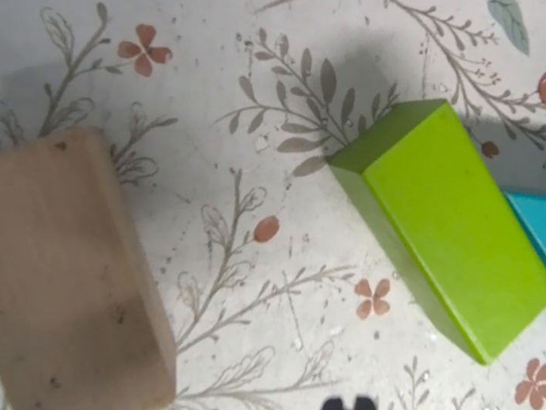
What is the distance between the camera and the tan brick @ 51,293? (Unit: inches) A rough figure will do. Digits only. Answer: 4
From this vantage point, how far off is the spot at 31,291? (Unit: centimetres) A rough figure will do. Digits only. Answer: 11
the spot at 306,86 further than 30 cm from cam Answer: no
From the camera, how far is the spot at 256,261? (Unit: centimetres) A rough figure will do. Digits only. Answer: 15
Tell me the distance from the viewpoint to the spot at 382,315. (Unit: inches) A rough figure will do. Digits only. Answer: 6
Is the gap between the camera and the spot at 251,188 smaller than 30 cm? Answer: yes
